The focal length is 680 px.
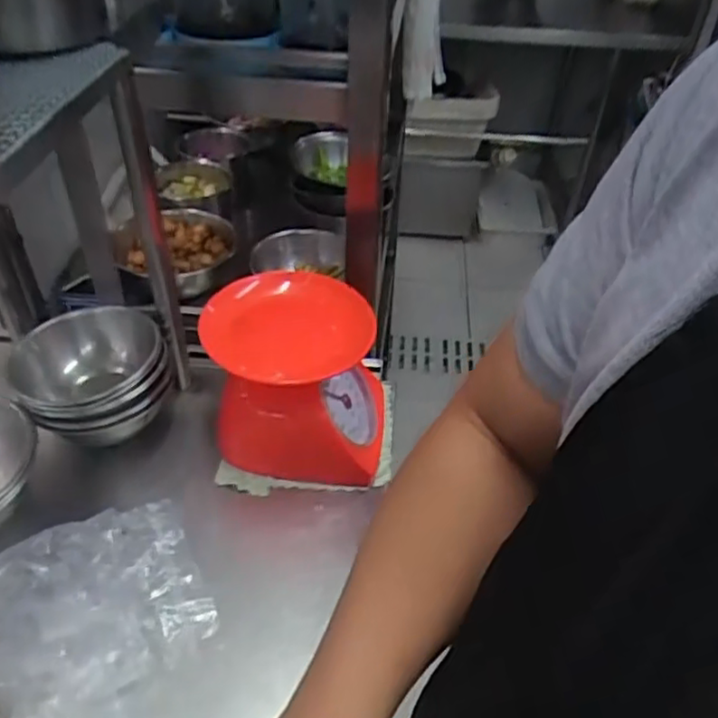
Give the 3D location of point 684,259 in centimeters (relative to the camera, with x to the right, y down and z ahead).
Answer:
(11.6, -3.5, 24.0)

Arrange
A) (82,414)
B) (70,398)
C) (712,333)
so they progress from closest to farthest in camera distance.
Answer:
(712,333)
(82,414)
(70,398)

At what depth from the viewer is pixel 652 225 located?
0.26 metres

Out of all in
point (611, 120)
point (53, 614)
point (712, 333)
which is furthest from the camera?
point (611, 120)

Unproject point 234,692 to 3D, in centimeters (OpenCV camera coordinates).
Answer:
(-10.4, 27.9, 56.6)

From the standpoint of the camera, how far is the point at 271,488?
71.6 centimetres

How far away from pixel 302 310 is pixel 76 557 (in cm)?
31.8

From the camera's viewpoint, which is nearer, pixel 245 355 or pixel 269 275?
pixel 245 355

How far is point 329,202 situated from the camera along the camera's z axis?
103.5 centimetres

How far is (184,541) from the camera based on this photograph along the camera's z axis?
2.204 ft

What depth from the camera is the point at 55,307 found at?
85.91 inches

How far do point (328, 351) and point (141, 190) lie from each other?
0.31 meters

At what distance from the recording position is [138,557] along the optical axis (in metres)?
0.66

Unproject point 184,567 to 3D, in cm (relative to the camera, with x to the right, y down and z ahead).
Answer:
(-16.7, 20.0, 64.9)

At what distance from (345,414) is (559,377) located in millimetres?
407

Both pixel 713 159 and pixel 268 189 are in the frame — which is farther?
pixel 268 189

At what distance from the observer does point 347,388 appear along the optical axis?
750 mm

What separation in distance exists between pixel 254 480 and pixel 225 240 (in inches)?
17.58

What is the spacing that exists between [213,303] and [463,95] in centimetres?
219.9

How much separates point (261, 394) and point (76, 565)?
0.774 feet

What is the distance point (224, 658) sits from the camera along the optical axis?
58.5cm

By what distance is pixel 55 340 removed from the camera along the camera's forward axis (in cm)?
77.0

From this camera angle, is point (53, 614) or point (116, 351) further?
point (116, 351)
